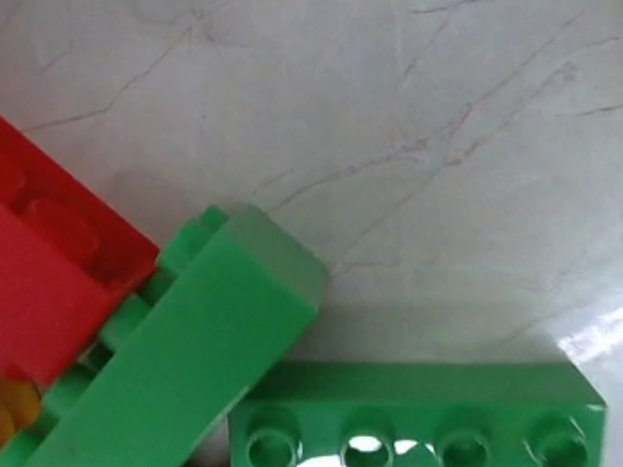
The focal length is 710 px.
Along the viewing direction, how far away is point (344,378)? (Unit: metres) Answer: 0.126 metres.
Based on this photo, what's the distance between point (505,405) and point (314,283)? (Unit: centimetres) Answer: 3.8 centimetres.
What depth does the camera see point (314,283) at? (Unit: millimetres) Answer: 114 millimetres.
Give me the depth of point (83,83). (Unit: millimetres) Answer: 128 millimetres.
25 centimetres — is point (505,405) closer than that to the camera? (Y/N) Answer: Y.
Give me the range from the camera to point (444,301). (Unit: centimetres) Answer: 13.2 centimetres.
